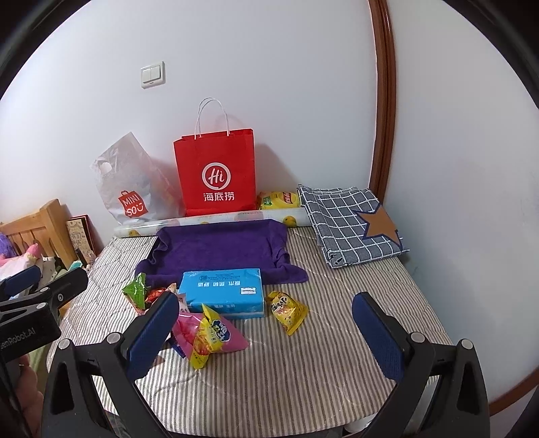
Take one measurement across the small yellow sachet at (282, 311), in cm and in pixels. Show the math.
True size ≈ 5.0 cm
Edge pixels: (277, 321), (292, 297)
Size in pixels = sqrt((292 - 277)^2 + (321 - 297)^2) = 28 px
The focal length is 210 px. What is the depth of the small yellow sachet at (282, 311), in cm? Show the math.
Distance from the camera = focal length * true size / size in pixels = 210 * 5.0 / 28 = 37.5 cm
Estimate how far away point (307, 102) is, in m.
0.57
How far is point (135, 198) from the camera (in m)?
0.54
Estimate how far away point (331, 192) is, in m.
0.67
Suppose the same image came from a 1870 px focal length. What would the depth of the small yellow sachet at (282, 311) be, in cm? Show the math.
Distance from the camera = focal length * true size / size in pixels = 1870 * 5.0 / 28 = 333.9 cm
